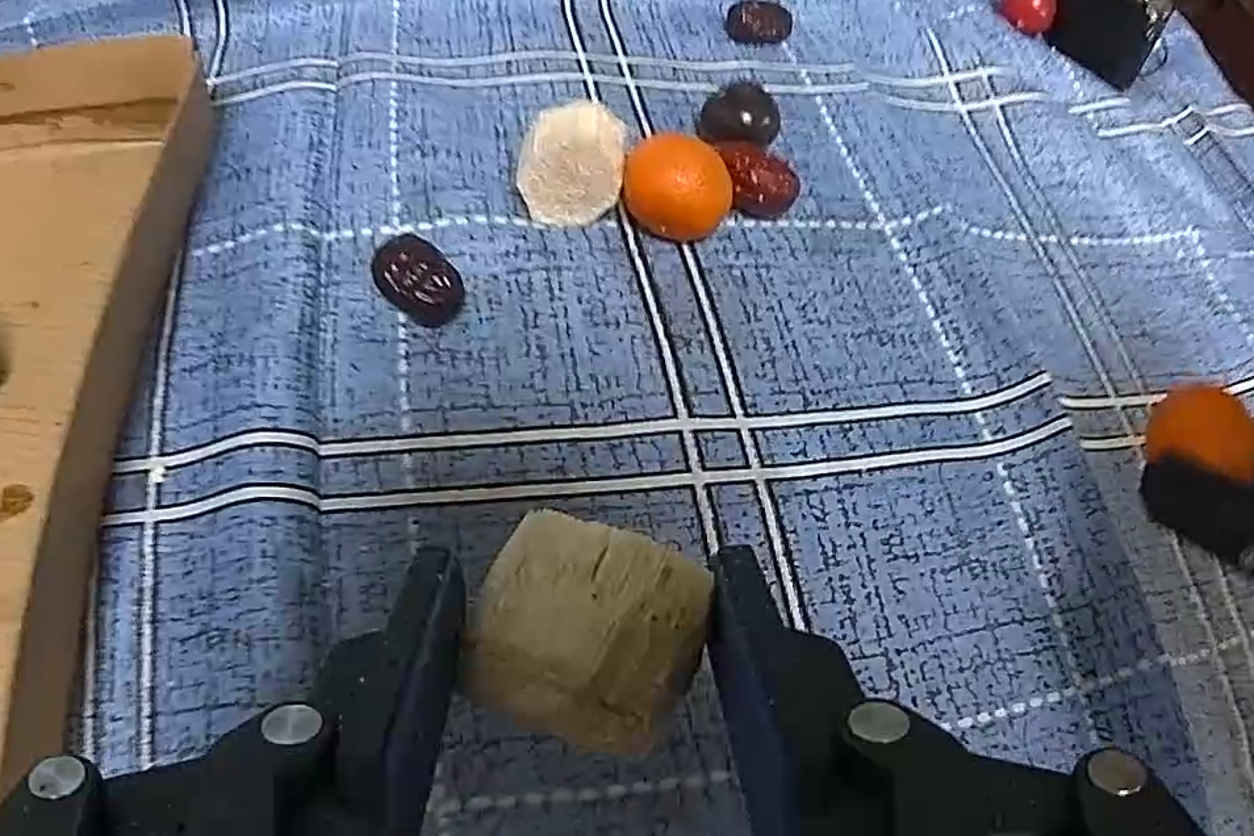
Estimate the orange at (680, 192)'s real width, not how big it looks in the image. In metres, please.
Somewhere near 0.031 m.
What is the depth value of the cardboard box at (30, 185)? In metres, please.
Its depth is about 0.229 m.
